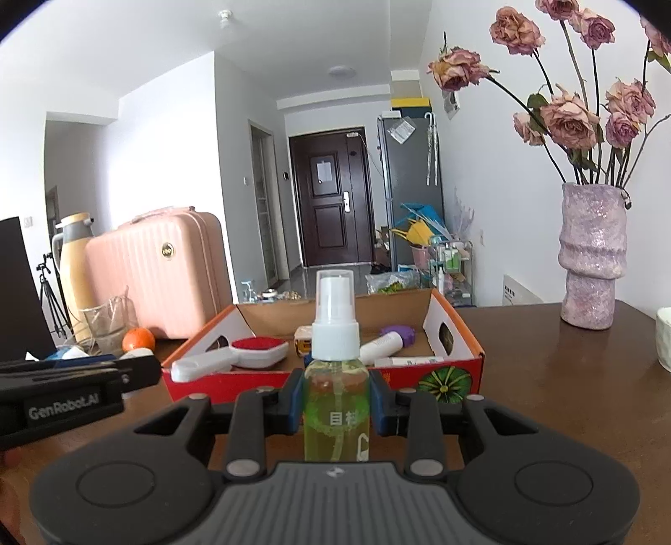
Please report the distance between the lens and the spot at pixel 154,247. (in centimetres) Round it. Close to 48cm.
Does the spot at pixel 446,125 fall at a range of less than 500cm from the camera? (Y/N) Y
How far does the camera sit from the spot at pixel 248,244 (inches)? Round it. Depth: 124in.
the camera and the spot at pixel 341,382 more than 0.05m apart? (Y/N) Y
